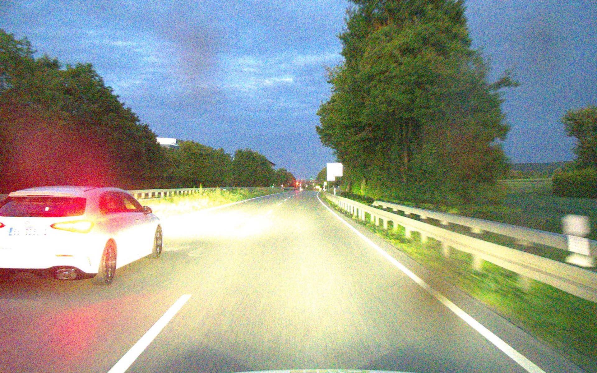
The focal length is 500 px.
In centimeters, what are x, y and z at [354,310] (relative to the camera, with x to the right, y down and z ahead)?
(63, 149, 614)

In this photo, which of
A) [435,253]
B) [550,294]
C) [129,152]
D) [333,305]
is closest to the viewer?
[333,305]

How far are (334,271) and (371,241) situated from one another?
4889 millimetres

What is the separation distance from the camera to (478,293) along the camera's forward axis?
723cm

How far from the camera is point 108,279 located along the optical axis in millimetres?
7849

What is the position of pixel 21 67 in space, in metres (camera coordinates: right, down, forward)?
(-19.05, -7.43, 33.92)

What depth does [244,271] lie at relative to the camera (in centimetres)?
880

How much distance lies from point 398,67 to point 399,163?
600 centimetres

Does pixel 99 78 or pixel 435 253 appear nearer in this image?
pixel 435 253

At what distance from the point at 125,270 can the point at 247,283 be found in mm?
2354

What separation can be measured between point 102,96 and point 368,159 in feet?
86.3

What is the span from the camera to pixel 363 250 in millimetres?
11606

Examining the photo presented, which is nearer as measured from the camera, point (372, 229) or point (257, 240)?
point (257, 240)

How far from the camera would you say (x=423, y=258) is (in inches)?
421

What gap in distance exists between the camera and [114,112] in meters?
48.5

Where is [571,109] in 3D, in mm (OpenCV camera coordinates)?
(32786, -8636, 61461)

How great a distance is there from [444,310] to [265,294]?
7.88 ft

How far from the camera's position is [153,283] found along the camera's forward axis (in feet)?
25.0

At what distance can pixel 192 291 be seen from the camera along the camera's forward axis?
7112mm

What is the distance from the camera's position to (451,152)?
59.5 ft

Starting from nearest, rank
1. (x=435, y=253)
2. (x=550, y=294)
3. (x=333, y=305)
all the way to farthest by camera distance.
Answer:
(x=333, y=305) → (x=550, y=294) → (x=435, y=253)

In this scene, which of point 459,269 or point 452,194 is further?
point 452,194

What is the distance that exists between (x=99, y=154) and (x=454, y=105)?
144ft
